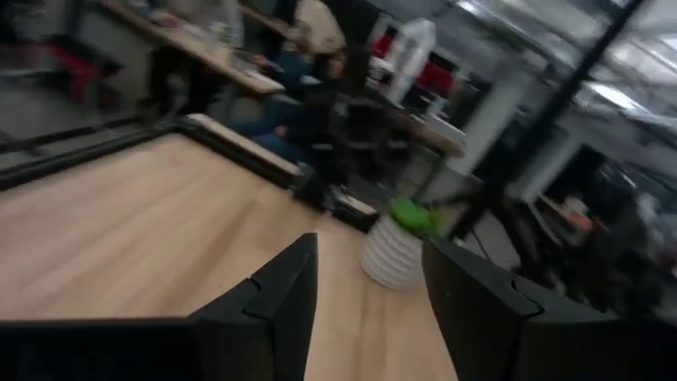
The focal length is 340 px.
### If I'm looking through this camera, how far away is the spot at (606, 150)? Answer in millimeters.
4382

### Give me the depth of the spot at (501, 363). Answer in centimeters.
6.5

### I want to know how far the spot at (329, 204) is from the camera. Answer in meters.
0.863

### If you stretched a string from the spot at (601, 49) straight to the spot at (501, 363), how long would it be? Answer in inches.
32.1

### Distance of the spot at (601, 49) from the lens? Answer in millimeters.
653

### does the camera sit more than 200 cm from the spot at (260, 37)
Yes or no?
Yes

